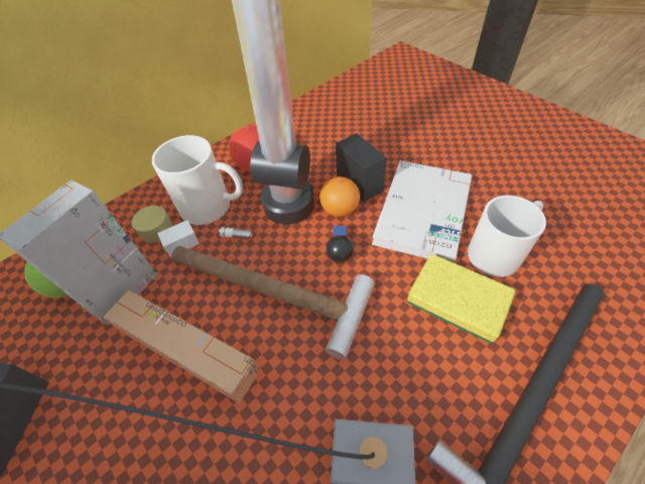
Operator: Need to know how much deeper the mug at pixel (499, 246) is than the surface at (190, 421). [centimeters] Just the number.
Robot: 16.0
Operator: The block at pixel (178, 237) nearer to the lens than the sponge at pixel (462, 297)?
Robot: nope
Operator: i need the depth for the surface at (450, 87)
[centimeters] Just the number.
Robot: 80.2
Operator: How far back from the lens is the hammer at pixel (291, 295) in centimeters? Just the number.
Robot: 49.4
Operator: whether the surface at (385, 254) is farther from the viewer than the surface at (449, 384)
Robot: yep
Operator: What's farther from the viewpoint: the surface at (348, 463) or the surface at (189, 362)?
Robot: surface at (189, 362)
